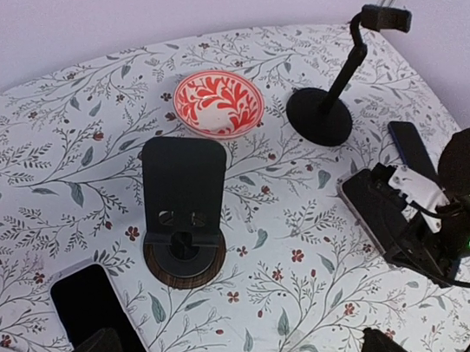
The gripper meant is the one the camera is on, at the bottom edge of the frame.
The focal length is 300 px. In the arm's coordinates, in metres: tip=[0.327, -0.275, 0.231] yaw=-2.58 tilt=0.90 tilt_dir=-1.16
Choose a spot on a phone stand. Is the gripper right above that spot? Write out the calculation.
Phone stand: at (184, 169)
Spot straight below the gripper: (198, 336)
Offset right in the picture ≈ -0.025 m
Offset up in the picture ≈ 0.129 m
Picture right, in the arm's axes = (cos(yaw), sin(yaw)) = (cos(-2.58), sin(-2.58)) = (-0.846, -0.533)
Picture up, in the arm's axes = (-sin(yaw), cos(yaw)) = (0.533, -0.846)
Move = offset right * picture right + offset up * picture up = -0.025 * (-0.846, -0.533) + 0.129 * (0.533, -0.846) = (0.090, -0.096) m
Target = tip + move = (0.327, -0.275) + (0.090, -0.096) = (0.417, -0.371) m
Distance to move = sqrt(0.090^2 + (-0.096)^2) = 0.132 m
Lined up (within 0.02 m)? 0.132 >= 0.02, so no
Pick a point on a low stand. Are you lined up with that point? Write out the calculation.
Low stand: at (319, 116)
Spot straight below the gripper: (198, 336)
Offset right in the picture ≈ 0.167 m
Offset up in the picture ≈ 0.312 m
Picture right, in the arm's axes = (cos(yaw), sin(yaw)) = (cos(-2.58), sin(-2.58)) = (-0.846, -0.533)
Picture up, in the arm's axes = (-sin(yaw), cos(yaw)) = (0.533, -0.846)
Move = offset right * picture right + offset up * picture up = 0.167 * (-0.846, -0.533) + 0.312 * (0.533, -0.846) = (0.025, -0.353) m
Target = tip + move = (0.327, -0.275) + (0.025, -0.353) = (0.352, -0.628) m
Distance to move = sqrt(0.025^2 + (-0.353)^2) = 0.354 m
Lined up (within 0.02 m)? 0.354 >= 0.02, so no
